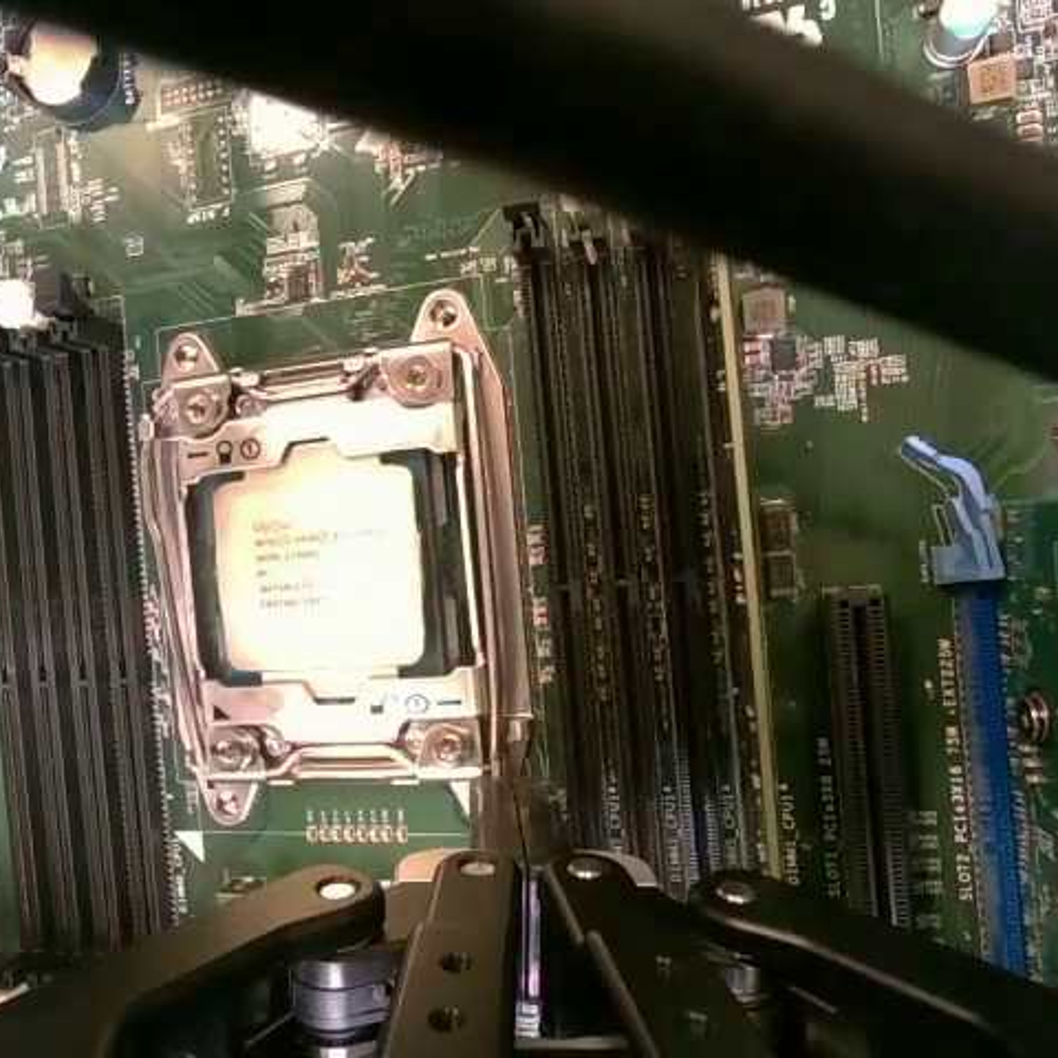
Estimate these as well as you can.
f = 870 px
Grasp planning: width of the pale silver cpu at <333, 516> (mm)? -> Looks like 74 millimetres.
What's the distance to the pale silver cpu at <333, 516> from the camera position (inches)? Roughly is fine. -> 7 inches or so.
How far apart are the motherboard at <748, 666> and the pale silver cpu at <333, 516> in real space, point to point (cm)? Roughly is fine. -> About 8 centimetres apart.
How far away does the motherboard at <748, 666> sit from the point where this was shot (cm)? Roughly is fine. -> The camera is 15 centimetres from the motherboard at <748, 666>.
